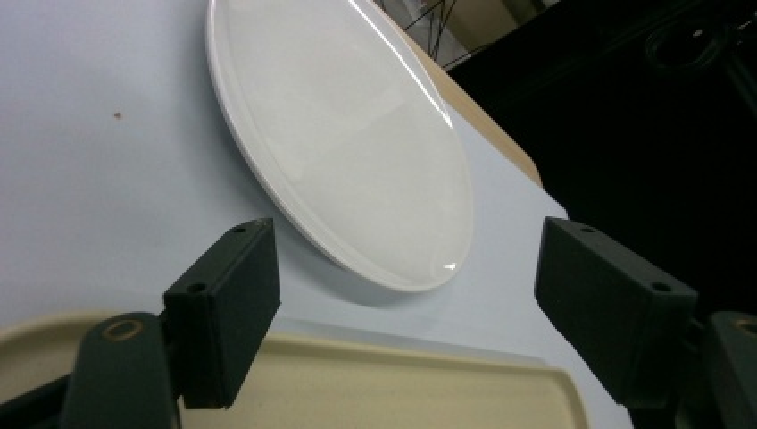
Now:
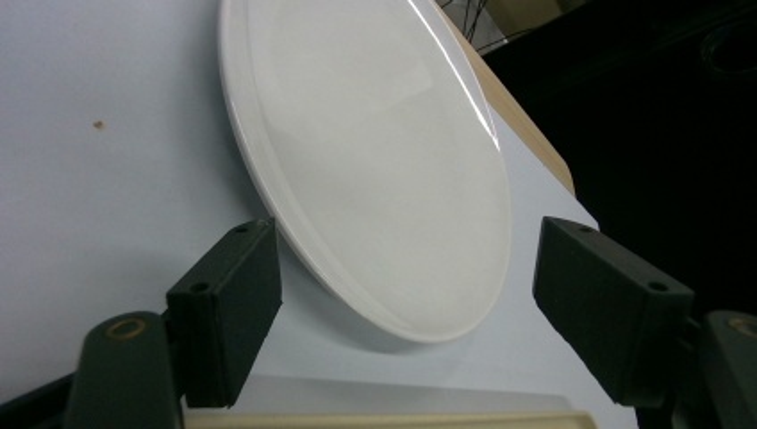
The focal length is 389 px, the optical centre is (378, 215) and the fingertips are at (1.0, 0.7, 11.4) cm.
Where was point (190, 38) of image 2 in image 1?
[182, 48]
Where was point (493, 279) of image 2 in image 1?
[460, 245]
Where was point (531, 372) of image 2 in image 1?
[505, 332]
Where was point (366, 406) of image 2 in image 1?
[357, 349]
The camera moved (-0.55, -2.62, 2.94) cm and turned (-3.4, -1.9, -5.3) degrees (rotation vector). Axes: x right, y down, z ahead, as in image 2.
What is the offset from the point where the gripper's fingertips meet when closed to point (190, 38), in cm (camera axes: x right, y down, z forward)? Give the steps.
In image 1: (182, 48)
Lens distortion: small
Without the rotation = (182, 48) rotated by (3.4, 1.9, 5.3) degrees = (210, 6)
Parallax in y = 6 - 38 = -32 px
Pixels from centre = 6 - 215 = -209 px
Depth = (focal length * move down - pixels from centre * move ahead) / parallax = (389 * (-2.62) - (-209) * 2.94) / (-32) = (-1019.18 - (-614.46)) / (-32) = -404.72 / (-32) = 12.6 cm
Right of the camera = (x - centre x) * depth / focal length = (190 - 378) * 12.6 / 389 = -6.1 cm
Down from the camera = (y - centre y) * depth / focal length = (38 - 215) * 12.6 / 389 = -5.7 cm
Offset = (right, down, depth) - fingertips = (-6.1, -5.7, 12.6) - (1.0, 0.7, 11.4) = (-7.1, -6.4, 1.2) cm
Is that point where the fingertips would close? no
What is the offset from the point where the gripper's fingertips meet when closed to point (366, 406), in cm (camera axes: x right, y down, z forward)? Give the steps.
In image 1: (357, 349)
Lens distortion: small
Without the rotation = (357, 349) rotated by (3.4, 1.9, 5.3) degrees = (359, 322)
Parallax in y = 322 - 406 = -84 px
Pixels from centre = 322 - 215 = 107 px
Depth = (focal length * move down - pixels from centre * move ahead) / parallax = (389 * (-2.62) - 107 * 2.94) / (-84) = (-1019.18 - 314.58) / (-84) = -1333.76 / (-84) = 15.9 cm
Right of the camera = (x - centre x) * depth / focal length = (366 - 378) * 15.9 / 389 = -0.5 cm
Down from the camera = (y - centre y) * depth / focal length = (406 - 215) * 15.9 / 389 = 7.8 cm
Offset = (right, down, depth) - fingertips = (-0.5, 7.8, 15.9) - (1.0, 0.7, 11.4) = (-1.5, 7.1, 4.5) cm
Is that point where the fingertips would close? no
